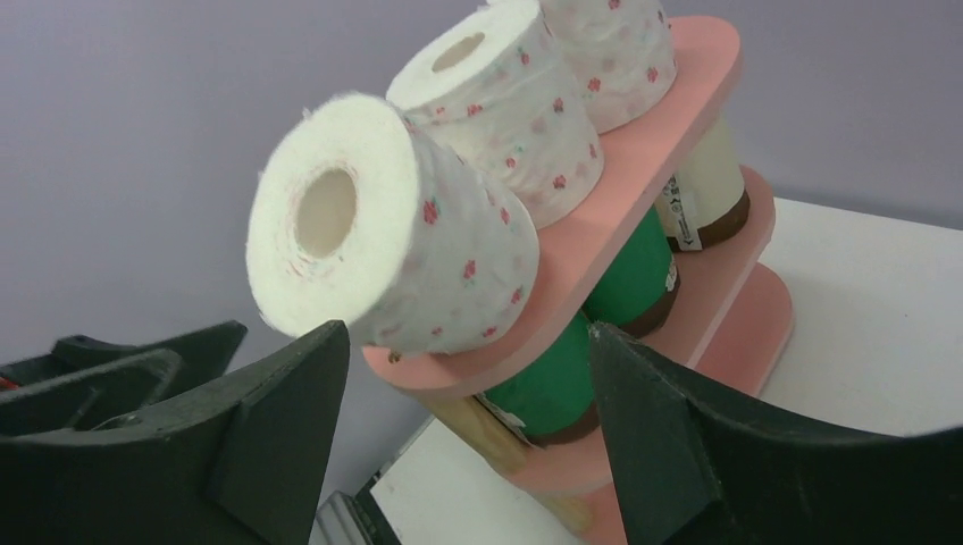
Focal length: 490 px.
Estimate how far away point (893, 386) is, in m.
0.48
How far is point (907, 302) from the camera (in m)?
0.52
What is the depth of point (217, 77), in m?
0.51
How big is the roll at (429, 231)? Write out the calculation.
Physical size ≈ 15.0 cm
Endpoints: (253, 204), (538, 249)
Apparent size = √((538 − 253)² + (249 − 204)²) = 289 px
